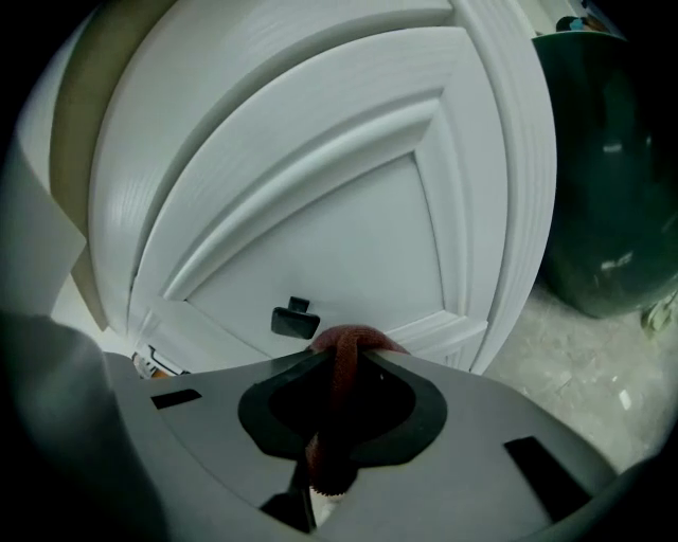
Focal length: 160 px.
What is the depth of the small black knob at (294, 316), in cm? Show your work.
Physical size ≈ 3.3 cm
Edges: (272, 312), (319, 322)
Size in the image = √((319 - 272)² + (322 - 312)²) = 48 px
Depth = focal length · physical size / size in the image = 160 · 3.3 / 48 = 11.0 cm
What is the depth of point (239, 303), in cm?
10.1
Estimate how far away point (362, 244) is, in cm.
8.0
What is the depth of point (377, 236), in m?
0.08
